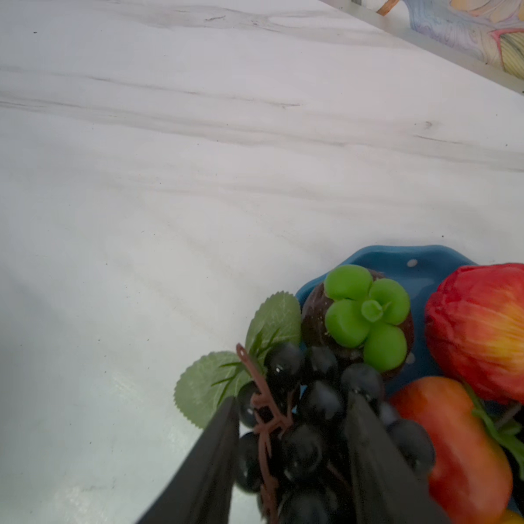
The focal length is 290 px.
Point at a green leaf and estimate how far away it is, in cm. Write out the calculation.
Position in the image: (210, 380)
Edge pixels: (182, 412), (236, 355)
Size in the image = √((236 - 182)² + (412 - 355)²) = 79 px
Real size ≈ 3.2 cm
Depth = focal length × real size / size in the image = 290 × 3.2 / 79 = 11.7 cm
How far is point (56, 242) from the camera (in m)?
0.22
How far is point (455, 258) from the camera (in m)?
0.19
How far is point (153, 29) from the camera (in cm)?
29.2
